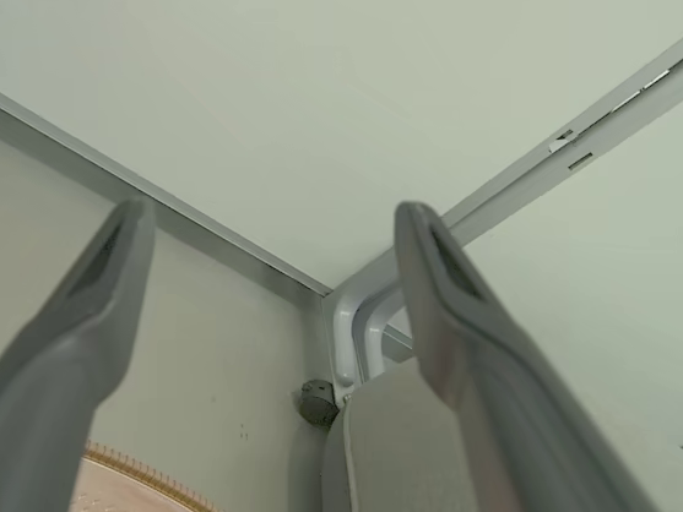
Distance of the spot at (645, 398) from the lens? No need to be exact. About 130 cm.
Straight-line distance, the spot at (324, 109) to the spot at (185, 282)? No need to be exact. About 32 cm.
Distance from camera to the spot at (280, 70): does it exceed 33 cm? Yes.
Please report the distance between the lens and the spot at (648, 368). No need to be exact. About 123 cm.
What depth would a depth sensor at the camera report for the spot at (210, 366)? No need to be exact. About 80 cm.
